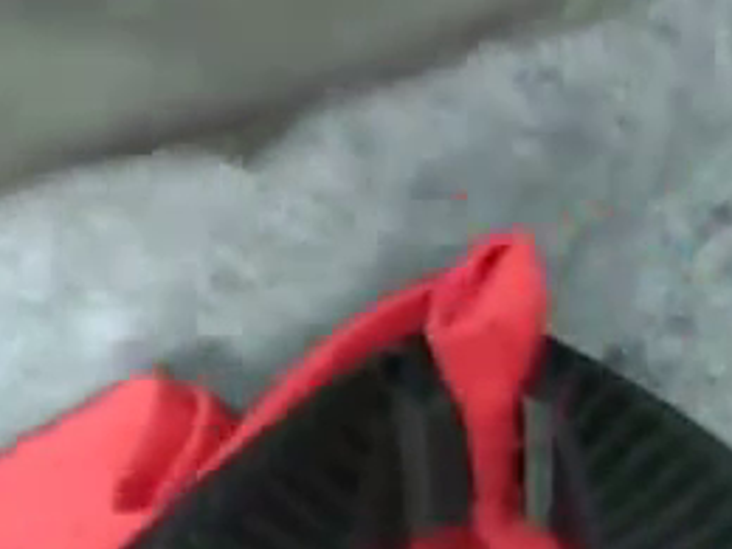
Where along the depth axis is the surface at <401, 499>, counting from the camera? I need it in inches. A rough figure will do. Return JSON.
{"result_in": 5}
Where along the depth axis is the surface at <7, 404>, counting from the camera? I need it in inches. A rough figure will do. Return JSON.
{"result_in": 6}
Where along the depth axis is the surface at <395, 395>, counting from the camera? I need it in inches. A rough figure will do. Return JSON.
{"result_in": 5}
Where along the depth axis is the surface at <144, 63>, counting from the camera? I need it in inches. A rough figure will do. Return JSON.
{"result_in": 5}
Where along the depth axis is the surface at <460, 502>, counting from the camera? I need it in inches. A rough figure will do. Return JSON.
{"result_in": 5}
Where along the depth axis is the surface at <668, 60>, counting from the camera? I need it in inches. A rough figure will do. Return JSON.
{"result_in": 6}
